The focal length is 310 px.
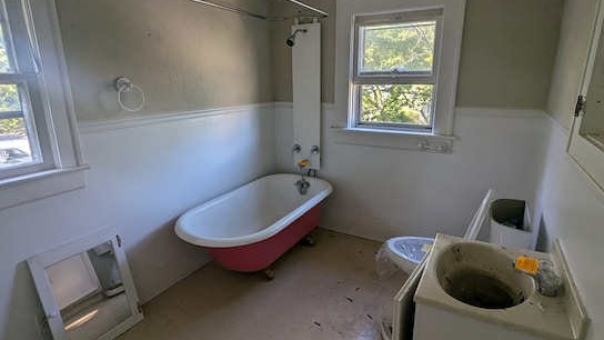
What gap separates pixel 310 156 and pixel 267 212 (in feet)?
2.30

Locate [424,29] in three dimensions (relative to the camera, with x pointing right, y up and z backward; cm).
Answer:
(93, 107, -237)

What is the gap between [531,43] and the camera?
204 cm

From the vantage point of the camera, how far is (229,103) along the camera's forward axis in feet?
8.61

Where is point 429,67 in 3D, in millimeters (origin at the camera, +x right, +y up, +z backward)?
(981, 793, -2410)

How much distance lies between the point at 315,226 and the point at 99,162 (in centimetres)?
183

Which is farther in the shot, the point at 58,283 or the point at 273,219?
the point at 273,219

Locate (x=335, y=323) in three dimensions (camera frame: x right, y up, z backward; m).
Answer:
(0.21, -0.95, -1.93)

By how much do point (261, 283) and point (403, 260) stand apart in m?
1.06

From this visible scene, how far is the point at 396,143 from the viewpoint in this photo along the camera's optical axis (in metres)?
2.62

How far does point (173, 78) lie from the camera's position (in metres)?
2.12

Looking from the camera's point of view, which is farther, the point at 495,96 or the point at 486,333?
the point at 495,96

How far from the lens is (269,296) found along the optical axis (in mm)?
2178

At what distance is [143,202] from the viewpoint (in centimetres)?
205

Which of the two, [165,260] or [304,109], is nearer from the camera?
[165,260]

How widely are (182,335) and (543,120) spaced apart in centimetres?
266

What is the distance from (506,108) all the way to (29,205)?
2.91 meters

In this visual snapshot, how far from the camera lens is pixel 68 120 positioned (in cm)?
161

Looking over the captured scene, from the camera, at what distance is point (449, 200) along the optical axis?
2553 mm

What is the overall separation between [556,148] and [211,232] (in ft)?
7.37

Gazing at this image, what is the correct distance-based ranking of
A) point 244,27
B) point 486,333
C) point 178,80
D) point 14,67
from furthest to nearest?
1. point 244,27
2. point 178,80
3. point 14,67
4. point 486,333

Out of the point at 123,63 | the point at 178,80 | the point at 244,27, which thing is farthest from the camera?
the point at 244,27

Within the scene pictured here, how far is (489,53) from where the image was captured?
217cm
